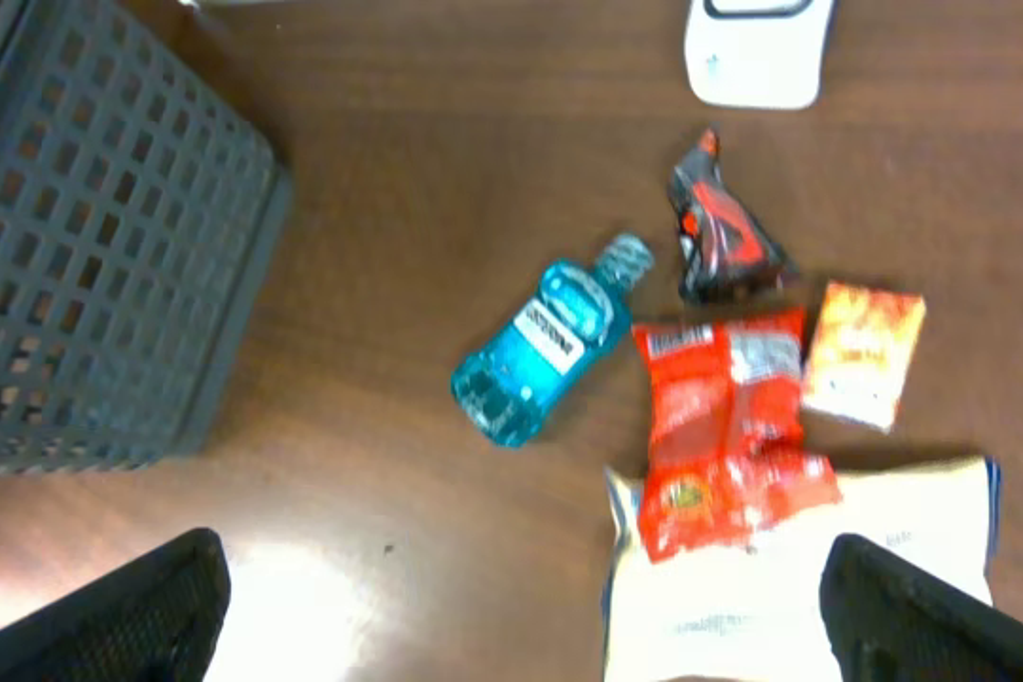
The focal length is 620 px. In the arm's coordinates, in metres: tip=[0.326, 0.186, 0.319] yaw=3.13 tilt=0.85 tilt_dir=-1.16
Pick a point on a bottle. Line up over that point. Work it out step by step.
Bottle: at (512, 379)
Where the gripper would land: (739, 551)
Gap right in the picture: about -0.144 m
Gap up in the picture: about 0.115 m
Picture right, in the arm's axes = (cos(yaw), sin(yaw)) = (cos(3.13), sin(3.13)) = (-1.000, 0.012)
Picture up, in the arm's axes = (-sin(yaw), cos(yaw)) = (-0.012, -1.000)
Move = gap right * picture right + gap up * picture up = -0.144 * (-1.000, 0.012) + 0.115 * (-0.012, -1.000) = (0.143, -0.117) m
New position = tip + move = (0.326, 0.186) + (0.143, -0.117) = (0.469, 0.069) m
Distance to move = sqrt(0.143^2 + (-0.117)^2) = 0.185 m
Lined up before the move (within 0.02 m)? 0.185 >= 0.02, so no
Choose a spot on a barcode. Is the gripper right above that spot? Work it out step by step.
Barcode: at (671, 341)
Where the gripper would land: (739, 551)
Gap right in the picture: about -0.031 m
Gap up in the picture: about 0.131 m
Picture right, in the arm's axes = (cos(yaw), sin(yaw)) = (cos(3.13), sin(3.13)) = (-1.000, 0.012)
Picture up, in the arm's axes = (-sin(yaw), cos(yaw)) = (-0.012, -1.000)
Move = gap right * picture right + gap up * picture up = -0.031 * (-1.000, 0.012) + 0.131 * (-0.012, -1.000) = (0.029, -0.131) m
New position = tip + move = (0.326, 0.186) + (0.029, -0.131) = (0.355, 0.055) m
Distance to move = sqrt(0.029^2 + (-0.131)^2) = 0.134 m
Lined up (within 0.02 m)? 0.134 >= 0.02, so no
